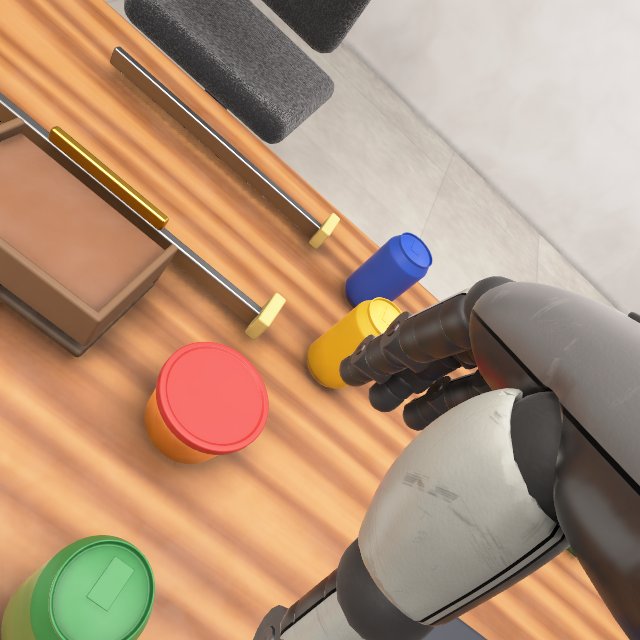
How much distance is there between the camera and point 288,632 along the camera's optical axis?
0.098 meters

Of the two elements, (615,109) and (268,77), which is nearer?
(268,77)

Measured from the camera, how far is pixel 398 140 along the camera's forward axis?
294.8cm

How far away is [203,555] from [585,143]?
11.080 feet

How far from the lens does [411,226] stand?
2.522 m

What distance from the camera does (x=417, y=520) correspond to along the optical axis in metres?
0.077

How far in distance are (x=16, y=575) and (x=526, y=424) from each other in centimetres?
40.6

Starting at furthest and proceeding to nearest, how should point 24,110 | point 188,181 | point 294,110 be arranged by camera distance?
1. point 294,110
2. point 188,181
3. point 24,110

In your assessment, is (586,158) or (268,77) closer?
(268,77)

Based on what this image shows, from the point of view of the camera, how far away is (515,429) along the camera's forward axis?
0.242 feet

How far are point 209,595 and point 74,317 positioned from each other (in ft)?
0.822

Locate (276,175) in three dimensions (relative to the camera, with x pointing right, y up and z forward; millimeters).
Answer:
(-65, 216, 779)

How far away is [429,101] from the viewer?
10.641 ft

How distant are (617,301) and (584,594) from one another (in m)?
3.417

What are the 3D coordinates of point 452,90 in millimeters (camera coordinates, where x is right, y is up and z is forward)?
(804, 1393, 3162)

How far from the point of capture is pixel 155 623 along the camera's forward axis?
1.288ft

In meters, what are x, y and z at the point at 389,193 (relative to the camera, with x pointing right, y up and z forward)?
(0.342, 0.622, 2.563)

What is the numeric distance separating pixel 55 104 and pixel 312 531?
1.800 ft

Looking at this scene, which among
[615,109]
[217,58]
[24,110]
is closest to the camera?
[24,110]

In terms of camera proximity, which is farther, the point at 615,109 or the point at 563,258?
the point at 563,258

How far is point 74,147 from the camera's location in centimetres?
47.8

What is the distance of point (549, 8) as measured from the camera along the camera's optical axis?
2.765 metres

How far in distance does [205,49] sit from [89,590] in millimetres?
1238
